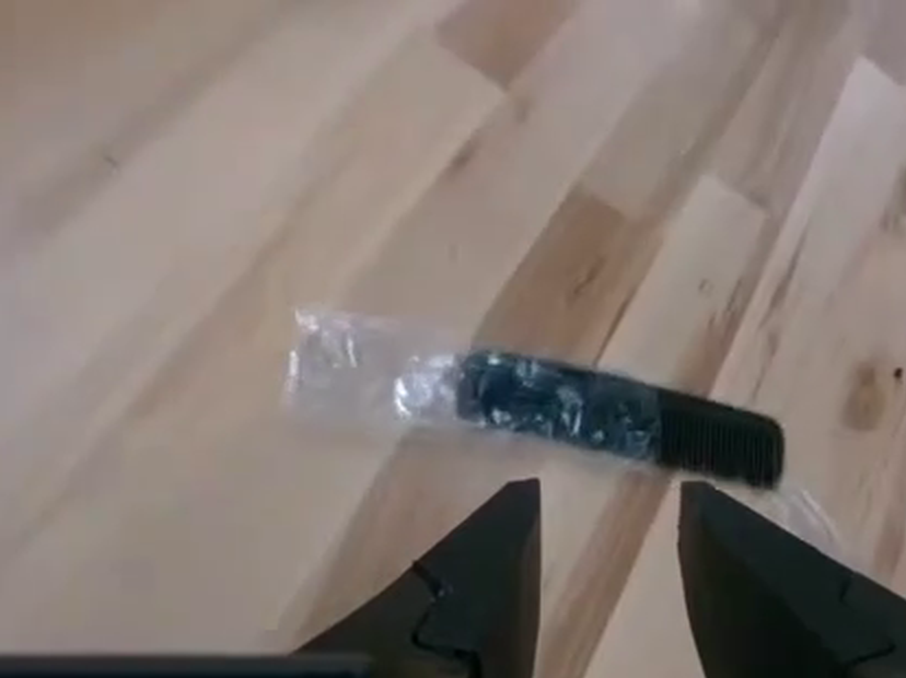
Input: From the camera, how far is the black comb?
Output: 10 inches
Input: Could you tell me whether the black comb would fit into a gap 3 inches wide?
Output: Yes
